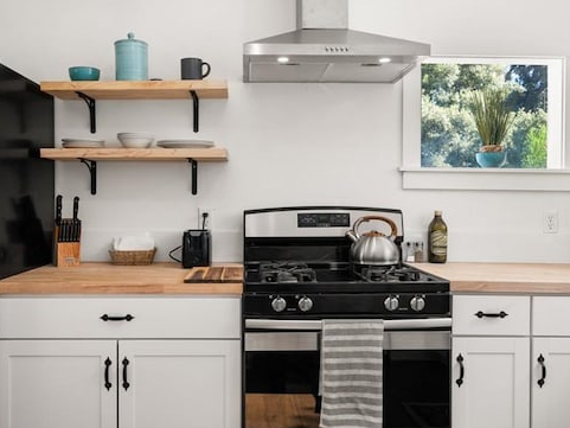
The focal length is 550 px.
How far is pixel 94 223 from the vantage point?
2.80 metres

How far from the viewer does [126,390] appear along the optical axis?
212cm

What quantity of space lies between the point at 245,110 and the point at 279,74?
286mm

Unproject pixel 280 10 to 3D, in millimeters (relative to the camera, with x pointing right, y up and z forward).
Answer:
(-26, 1041, 2826)

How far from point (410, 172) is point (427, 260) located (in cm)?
45

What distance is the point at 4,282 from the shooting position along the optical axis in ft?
6.87

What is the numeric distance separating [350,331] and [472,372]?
1.78 feet

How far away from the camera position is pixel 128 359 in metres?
2.12

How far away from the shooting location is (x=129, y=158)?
250cm

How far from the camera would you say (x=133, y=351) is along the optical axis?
2118 mm

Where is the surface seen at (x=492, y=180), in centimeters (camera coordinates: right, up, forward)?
(106, 17, 289)

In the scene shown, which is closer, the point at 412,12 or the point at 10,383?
the point at 10,383

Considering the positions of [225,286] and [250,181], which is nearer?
[225,286]

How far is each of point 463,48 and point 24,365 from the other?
2.53 metres

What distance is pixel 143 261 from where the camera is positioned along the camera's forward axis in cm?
269

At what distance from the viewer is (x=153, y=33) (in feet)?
9.17

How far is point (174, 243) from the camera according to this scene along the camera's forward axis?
9.25 feet

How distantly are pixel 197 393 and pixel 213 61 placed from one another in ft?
5.33

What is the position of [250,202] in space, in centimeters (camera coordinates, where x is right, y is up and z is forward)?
(-18, 6, 283)

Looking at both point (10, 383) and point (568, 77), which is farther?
point (568, 77)

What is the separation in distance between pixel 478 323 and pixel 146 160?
167 cm
